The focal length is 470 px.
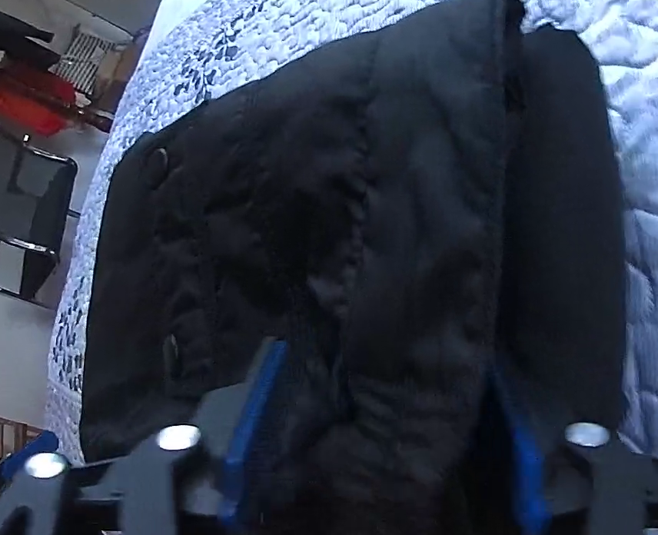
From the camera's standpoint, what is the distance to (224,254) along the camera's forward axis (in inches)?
7.87

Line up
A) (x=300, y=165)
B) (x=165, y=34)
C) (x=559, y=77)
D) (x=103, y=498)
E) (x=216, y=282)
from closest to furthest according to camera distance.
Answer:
(x=103, y=498)
(x=559, y=77)
(x=300, y=165)
(x=216, y=282)
(x=165, y=34)

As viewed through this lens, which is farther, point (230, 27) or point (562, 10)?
point (230, 27)

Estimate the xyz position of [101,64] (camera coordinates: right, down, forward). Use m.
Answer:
(-1.275, -1.066, 2.194)

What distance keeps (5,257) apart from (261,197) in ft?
7.133

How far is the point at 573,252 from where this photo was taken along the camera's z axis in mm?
116

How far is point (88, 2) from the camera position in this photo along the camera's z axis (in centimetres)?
219.5

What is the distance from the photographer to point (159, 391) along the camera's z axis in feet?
0.776

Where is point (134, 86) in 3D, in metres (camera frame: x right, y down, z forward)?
(-0.401, -0.352, 0.843)

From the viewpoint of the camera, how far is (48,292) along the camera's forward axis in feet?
6.319

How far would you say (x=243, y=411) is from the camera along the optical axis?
8.9 centimetres

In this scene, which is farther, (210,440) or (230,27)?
(230,27)

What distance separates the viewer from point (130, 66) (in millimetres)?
2258

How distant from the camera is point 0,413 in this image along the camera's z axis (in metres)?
1.780

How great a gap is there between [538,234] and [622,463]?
0.072 metres

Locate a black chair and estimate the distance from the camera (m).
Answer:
(5, 209), 1.649 m

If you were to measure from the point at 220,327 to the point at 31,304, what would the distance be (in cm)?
229.0

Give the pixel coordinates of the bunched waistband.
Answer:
[382, 432]

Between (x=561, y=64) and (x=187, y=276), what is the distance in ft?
0.604
